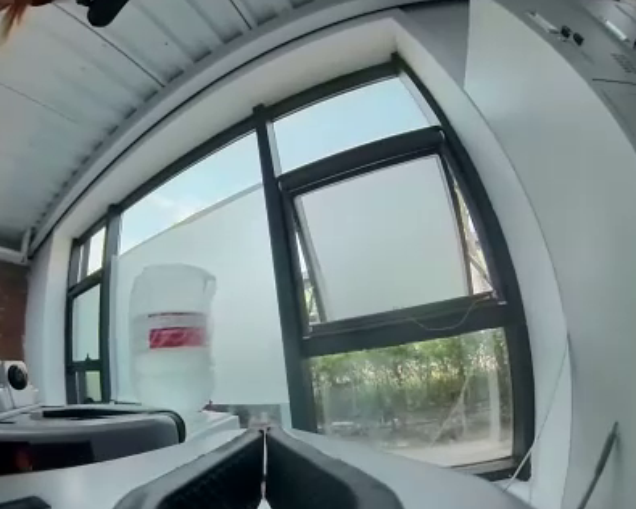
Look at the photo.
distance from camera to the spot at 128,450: 6.9 cm.
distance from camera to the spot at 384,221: 126.2 cm.
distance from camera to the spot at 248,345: 117.2 cm.
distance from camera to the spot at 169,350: 53.6 cm.
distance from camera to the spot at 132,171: 168.2 cm.
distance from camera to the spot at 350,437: 93.8 cm.
